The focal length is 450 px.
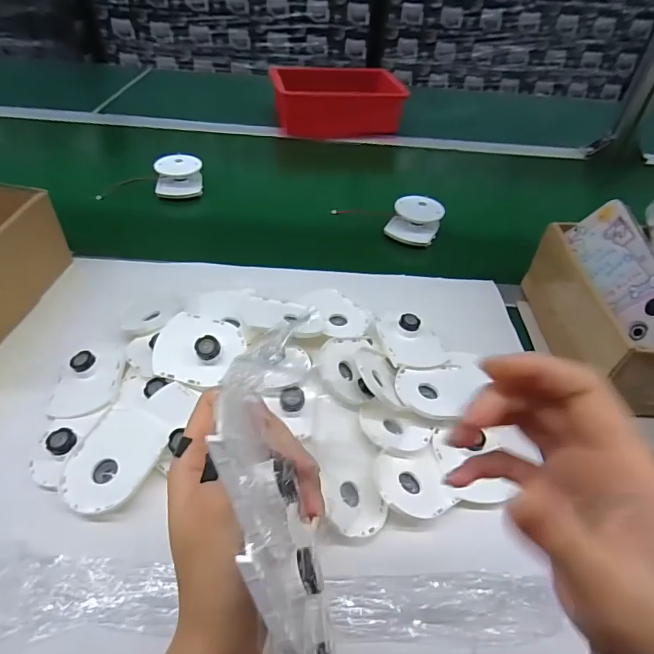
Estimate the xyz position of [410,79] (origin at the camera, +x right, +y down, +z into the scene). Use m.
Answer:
(0.401, -1.185, 2.144)

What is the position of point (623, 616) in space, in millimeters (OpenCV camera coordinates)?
(86, 84, 130)

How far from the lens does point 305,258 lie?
2.613 ft

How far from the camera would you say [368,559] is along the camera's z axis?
0.31 m

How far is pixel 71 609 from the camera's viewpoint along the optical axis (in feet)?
0.89

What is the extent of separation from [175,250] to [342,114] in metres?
0.40

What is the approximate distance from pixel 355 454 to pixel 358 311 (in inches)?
5.96

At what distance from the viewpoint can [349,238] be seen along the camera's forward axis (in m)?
0.79

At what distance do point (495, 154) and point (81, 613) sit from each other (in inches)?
35.51

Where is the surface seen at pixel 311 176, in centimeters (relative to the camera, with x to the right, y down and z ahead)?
(-3.0, -29.2, 86.7)

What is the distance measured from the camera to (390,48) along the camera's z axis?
2061 mm

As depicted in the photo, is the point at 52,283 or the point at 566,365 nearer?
the point at 566,365

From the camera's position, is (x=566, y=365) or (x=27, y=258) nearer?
(x=566, y=365)

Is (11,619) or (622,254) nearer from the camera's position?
(11,619)

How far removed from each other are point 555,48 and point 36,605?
2.61 meters

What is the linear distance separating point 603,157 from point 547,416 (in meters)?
0.84

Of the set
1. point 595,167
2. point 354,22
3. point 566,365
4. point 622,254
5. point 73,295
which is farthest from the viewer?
point 354,22

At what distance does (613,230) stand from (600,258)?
28mm

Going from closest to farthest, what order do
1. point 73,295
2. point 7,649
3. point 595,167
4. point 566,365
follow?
1. point 566,365
2. point 7,649
3. point 73,295
4. point 595,167

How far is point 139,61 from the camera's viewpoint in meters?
2.13

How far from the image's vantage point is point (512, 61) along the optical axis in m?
2.10

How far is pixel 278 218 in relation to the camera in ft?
2.53

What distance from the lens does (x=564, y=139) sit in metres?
0.87
